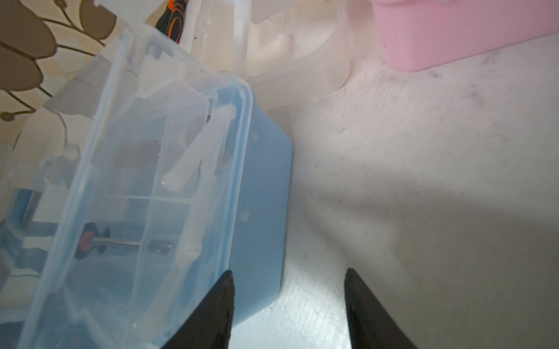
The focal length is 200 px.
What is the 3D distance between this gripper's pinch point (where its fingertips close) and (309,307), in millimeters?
62

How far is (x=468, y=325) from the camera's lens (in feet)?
0.32

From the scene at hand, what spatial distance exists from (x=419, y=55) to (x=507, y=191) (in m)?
0.09

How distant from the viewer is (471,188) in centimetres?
11.0

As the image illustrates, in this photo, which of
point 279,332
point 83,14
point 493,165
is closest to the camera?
point 493,165

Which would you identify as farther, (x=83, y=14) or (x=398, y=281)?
(x=83, y=14)

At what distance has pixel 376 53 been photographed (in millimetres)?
156

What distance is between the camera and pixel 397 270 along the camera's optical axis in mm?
118

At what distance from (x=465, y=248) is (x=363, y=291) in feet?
0.23

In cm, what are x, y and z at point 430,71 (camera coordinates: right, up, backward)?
(10.3, 6.4, -13.4)

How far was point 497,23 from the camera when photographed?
103 mm

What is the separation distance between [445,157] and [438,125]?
20 millimetres

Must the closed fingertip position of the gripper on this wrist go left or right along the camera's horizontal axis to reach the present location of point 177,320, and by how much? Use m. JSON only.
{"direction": "left", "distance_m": 0.046}

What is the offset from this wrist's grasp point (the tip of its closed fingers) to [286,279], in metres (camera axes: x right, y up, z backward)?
(0.004, -0.027, -0.056)

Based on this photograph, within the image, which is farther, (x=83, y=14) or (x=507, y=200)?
(x=83, y=14)

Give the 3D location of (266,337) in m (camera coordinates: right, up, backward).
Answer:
(-0.011, -0.117, -0.149)

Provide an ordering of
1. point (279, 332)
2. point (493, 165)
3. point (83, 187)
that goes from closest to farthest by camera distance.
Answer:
point (83, 187) → point (493, 165) → point (279, 332)

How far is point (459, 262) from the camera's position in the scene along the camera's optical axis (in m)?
0.11

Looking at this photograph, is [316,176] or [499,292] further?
[316,176]

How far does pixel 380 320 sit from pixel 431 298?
0.07 metres

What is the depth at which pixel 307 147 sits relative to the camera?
16.9 centimetres

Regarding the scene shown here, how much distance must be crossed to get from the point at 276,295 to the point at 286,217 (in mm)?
54

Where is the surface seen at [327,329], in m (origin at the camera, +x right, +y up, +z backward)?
(0.031, -0.097, -0.130)

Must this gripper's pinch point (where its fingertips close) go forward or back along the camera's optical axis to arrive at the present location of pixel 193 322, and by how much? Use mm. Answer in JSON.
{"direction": "back", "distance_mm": 30}

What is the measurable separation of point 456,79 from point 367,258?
12.1 cm

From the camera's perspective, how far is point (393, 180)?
5.12 inches

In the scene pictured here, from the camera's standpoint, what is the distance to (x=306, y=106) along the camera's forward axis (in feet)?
0.59
